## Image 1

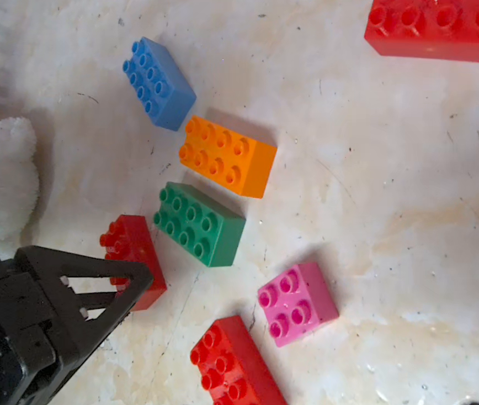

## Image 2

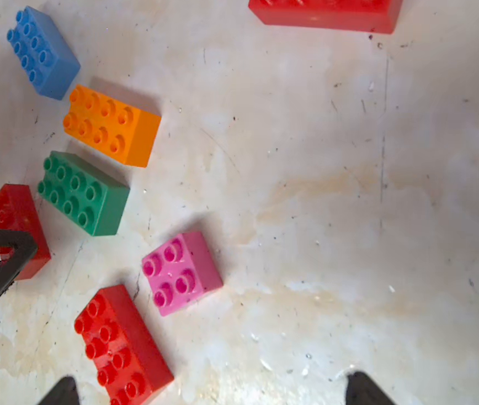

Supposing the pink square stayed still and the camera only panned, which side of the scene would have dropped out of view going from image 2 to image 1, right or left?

right

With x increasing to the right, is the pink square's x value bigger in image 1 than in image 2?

yes

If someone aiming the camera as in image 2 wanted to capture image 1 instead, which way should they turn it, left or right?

left

